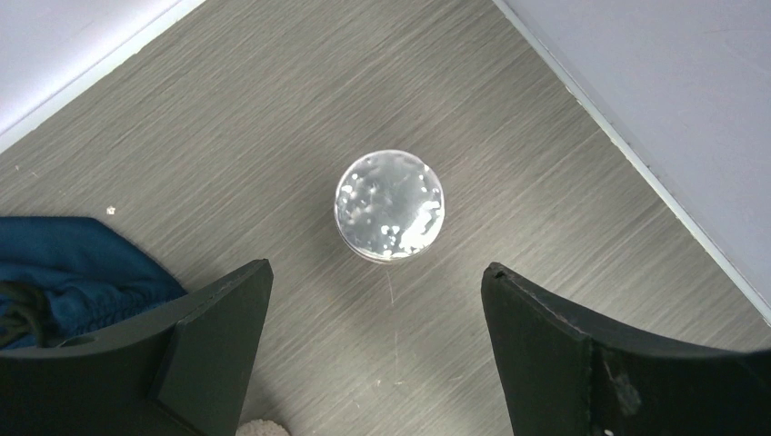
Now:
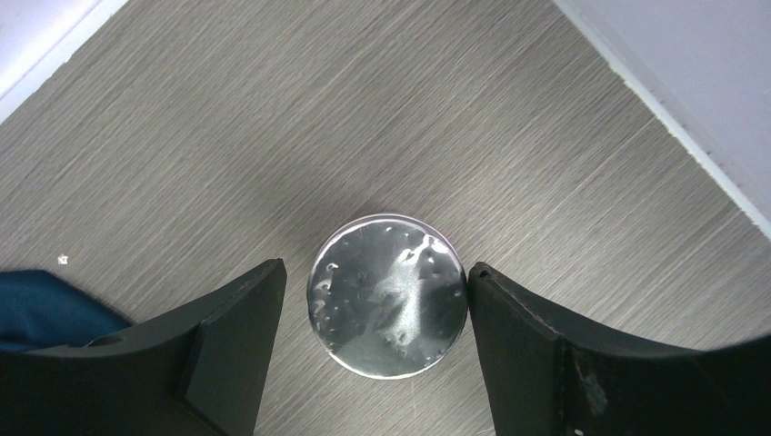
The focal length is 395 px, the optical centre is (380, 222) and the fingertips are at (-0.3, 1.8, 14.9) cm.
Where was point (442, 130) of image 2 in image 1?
[432, 127]
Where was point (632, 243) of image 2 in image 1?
[581, 227]
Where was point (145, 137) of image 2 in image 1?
[192, 116]
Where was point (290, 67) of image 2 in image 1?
[315, 70]
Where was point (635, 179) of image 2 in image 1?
[584, 176]
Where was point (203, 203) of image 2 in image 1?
[234, 171]
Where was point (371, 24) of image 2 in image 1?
[382, 42]
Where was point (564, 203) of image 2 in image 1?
[527, 191]
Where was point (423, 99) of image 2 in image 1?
[418, 102]
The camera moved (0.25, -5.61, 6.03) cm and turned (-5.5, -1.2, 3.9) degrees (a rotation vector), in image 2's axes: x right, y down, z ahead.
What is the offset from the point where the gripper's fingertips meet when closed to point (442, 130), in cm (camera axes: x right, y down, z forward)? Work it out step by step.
Match in image 1: (432, 127)
Lens distortion: small
With the camera's turn undone = (432, 127) rotated by (5.5, 1.2, -3.9) degrees = (434, 82)
Disparity in y = 82 - 130 = -48 px
Pixels from centre = 82 - 222 = -140 px
Depth = (focal length · move down - pixels from centre · move ahead) / disparity = (395 · (-5.61) - (-140) · 6.03) / (-48) = (-2215.95 - (-844.2)) / (-48) = -1371.75 / (-48) = 28.6 cm
Right of the camera = (x - centre x) · depth / focal length = (442 - 380) · 28.6 / 395 = 4.5 cm
Down from the camera = (y - centre y) · depth / focal length = (130 - 222) · 28.6 / 395 = -6.7 cm
Offset = (right, down, depth) - fingertips = (4.5, -6.7, 28.6) - (-0.3, 1.8, 14.9) = (4.8, -8.5, 13.7) cm
Between the fingers? no
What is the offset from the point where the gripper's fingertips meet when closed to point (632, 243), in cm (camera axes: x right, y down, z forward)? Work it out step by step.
Match in image 1: (581, 227)
Lens distortion: small
With the camera's turn undone = (581, 227) rotated by (5.5, 1.2, -3.9) degrees = (591, 175)
Disparity in y = 175 - 243 = -68 px
Pixels from centre = 175 - 222 = -47 px
Depth = (focal length · move down - pixels from centre · move ahead) / disparity = (395 · (-5.61) - (-47) · 6.03) / (-68) = (-2215.95 - (-283.41)) / (-68) = -1932.54 / (-68) = 28.4 cm
Right of the camera ≈ 18.3 cm
Down from the camera ≈ 1.5 cm
Offset = (right, down, depth) - fingertips = (18.3, 1.5, 28.4) - (-0.3, 1.8, 14.9) = (18.6, -0.3, 13.5) cm
Between the fingers? no
